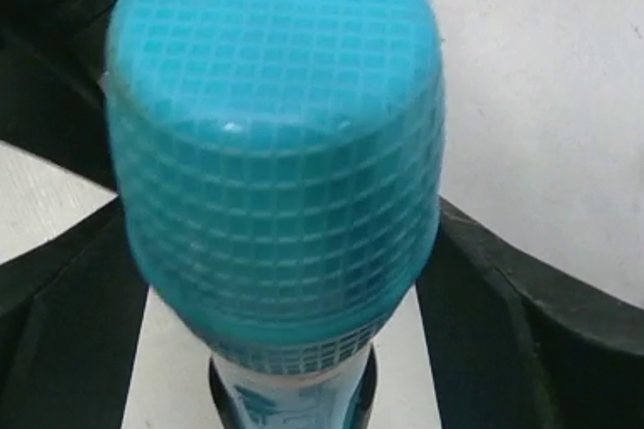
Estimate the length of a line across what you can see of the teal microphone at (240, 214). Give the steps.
Real size: about 4.4 cm
Edges: (125, 214), (438, 214)
Size in the image = 438 - 125 = 313 px
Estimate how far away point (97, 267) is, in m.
0.108
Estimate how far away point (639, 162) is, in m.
0.481
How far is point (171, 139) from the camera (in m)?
0.075
